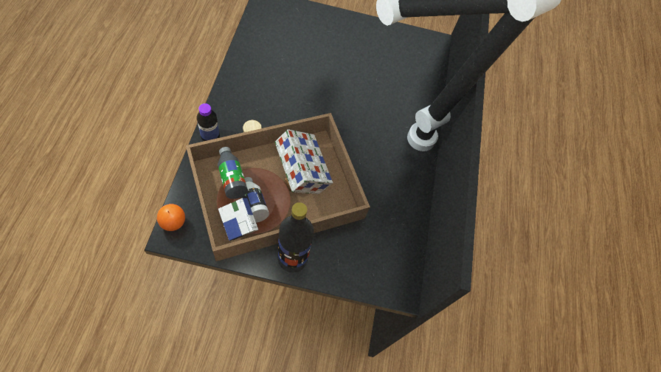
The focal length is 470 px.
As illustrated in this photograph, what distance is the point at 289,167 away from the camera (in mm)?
1227

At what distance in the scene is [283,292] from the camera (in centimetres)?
182.9

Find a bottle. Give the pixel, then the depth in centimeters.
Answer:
[295,239], 100.0 centimeters

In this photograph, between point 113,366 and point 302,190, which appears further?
point 113,366

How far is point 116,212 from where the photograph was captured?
6.227 ft

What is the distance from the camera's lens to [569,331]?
1.890m

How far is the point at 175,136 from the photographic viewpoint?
6.836 ft

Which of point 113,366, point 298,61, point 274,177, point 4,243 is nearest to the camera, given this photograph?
point 274,177

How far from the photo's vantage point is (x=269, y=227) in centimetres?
120.4

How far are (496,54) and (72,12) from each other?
2.182 meters

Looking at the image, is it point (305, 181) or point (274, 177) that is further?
point (274, 177)

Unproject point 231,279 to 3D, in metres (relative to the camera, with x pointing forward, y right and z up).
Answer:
(1.829, -0.383, -0.360)

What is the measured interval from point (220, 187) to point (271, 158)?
163 mm

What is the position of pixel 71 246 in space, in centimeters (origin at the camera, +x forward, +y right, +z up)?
(181.5, -99.0, -23.3)

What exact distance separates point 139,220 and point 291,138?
3.191ft

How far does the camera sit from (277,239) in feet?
3.875

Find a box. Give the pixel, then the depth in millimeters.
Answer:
(303,162), 1211 millimeters

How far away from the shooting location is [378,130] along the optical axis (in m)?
1.405

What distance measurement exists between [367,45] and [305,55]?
8.34 inches
